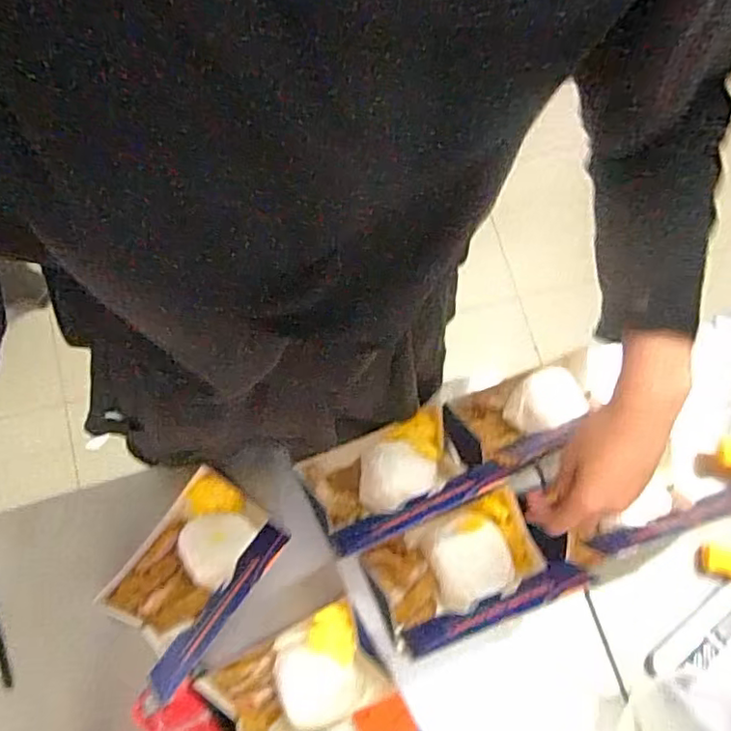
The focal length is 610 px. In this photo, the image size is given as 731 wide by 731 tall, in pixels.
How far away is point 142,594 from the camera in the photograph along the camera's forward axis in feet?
1.989

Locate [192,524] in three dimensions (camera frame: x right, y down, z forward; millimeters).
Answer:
(-188, 176, 630)

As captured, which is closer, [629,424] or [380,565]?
[629,424]

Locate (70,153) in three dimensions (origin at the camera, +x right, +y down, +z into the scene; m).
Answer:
(-0.189, -0.132, 0.401)

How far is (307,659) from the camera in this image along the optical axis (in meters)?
0.577

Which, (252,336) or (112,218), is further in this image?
(252,336)

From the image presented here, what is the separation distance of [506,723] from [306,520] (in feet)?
1.059

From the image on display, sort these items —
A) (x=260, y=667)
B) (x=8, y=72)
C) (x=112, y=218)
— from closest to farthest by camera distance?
1. (x=8, y=72)
2. (x=112, y=218)
3. (x=260, y=667)

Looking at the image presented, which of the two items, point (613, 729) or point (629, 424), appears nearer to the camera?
point (629, 424)

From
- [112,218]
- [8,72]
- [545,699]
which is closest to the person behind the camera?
[8,72]

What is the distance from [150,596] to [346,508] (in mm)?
230

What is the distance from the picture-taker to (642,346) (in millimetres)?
457

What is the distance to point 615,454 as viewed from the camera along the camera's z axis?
0.461m

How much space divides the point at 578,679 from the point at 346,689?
274 mm

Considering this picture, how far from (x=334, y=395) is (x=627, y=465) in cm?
25.1

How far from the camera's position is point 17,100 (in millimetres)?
369

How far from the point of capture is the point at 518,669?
0.675 meters

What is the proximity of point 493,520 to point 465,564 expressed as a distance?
0.186 ft

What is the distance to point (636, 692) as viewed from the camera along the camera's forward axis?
2.076ft

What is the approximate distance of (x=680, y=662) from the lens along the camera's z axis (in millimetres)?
636

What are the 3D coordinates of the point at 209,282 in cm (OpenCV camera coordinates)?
(-12.6, -6.2, 49.4)

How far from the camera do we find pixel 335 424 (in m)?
0.574

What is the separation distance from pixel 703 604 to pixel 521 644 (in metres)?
0.205
